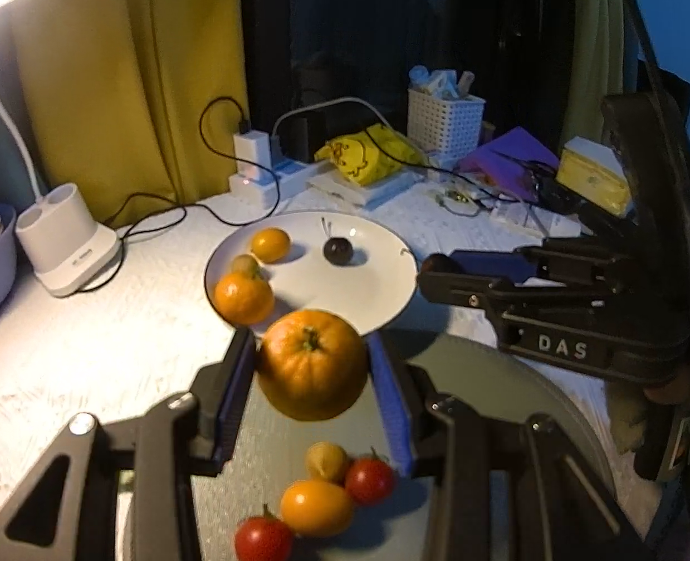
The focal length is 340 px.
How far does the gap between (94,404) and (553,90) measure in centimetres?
116.1

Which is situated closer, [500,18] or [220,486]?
[220,486]

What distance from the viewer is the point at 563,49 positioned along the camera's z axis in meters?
0.654

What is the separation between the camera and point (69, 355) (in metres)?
0.212

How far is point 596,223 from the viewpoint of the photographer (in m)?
0.386

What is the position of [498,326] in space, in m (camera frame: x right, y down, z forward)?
(0.064, 0.020, 0.130)

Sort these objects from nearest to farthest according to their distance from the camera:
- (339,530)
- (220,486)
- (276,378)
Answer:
(276,378)
(339,530)
(220,486)

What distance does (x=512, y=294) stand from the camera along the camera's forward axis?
13.7cm

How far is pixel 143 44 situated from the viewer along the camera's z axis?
0.816 ft

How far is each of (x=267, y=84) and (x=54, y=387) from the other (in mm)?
460

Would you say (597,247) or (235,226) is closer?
(597,247)

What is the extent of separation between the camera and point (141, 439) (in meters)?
0.060

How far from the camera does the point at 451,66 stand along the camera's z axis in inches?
31.10

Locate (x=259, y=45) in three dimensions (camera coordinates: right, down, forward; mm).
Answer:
(-112, -327, 383)

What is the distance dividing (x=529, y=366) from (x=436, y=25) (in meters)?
0.815

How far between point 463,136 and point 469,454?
1.710 ft

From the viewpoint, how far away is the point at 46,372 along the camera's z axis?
0.193 meters

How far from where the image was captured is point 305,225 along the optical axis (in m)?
0.345

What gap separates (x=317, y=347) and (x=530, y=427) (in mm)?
72

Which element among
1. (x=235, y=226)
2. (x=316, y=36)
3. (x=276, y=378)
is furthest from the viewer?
(x=316, y=36)

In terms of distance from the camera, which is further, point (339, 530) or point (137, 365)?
point (137, 365)

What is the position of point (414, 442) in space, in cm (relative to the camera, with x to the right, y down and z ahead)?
(1.7, 3.8, 7.4)

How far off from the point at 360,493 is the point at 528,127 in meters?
1.095
